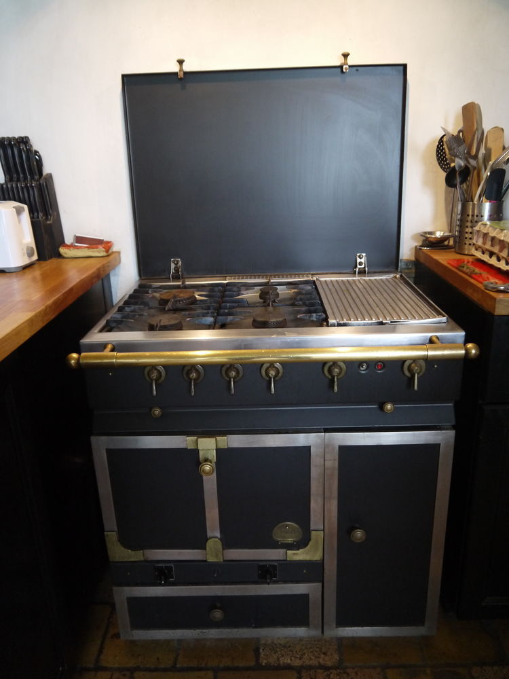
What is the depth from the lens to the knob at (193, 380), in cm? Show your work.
Edges: (193, 365), (193, 396)
Physical span parallel to the image plane ≈ 6.9 cm
Apparent span = 396 − 365 = 31 px
Focal length ≈ 550 px
Depth = focal length × physical span ÷ apparent span = 550 × 6.9 ÷ 31 = 122.4 cm
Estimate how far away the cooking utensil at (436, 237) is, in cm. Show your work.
Edges: (420, 237), (453, 237)
Physical span parallel to the image plane ≈ 11.4 cm
Apparent span = 453 − 420 = 33 px
Depth = focal length × physical span ÷ apparent span = 550 × 11.4 ÷ 33 = 190.0 cm
